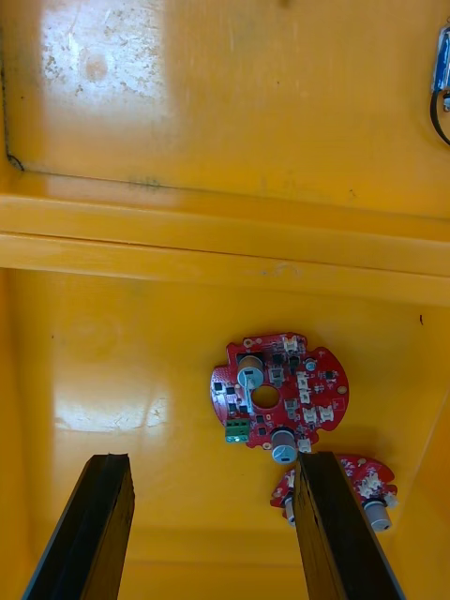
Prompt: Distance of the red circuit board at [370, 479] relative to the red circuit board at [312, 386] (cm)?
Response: 9.6

